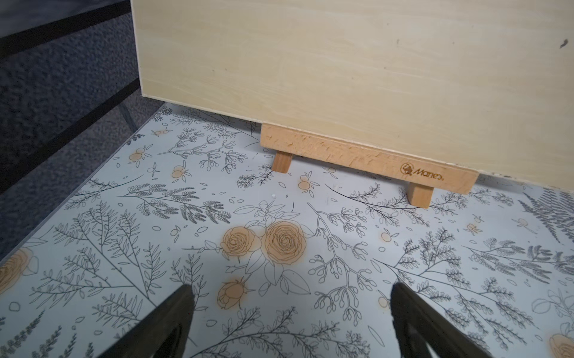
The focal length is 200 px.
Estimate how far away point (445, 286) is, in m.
0.167
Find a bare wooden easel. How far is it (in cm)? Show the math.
Position in the image: (427, 174)
Edge pixels: (263, 146), (467, 193)
Size in pixels = sqrt((467 - 263)**2 + (193 - 146)**2) = 209 px
Physical size ~ 18.4 cm
Distance from the camera = focal length * physical size / size in pixels = 200 * 18.4 / 209 = 17.6 cm
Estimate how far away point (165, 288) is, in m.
0.151
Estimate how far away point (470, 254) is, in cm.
18.7
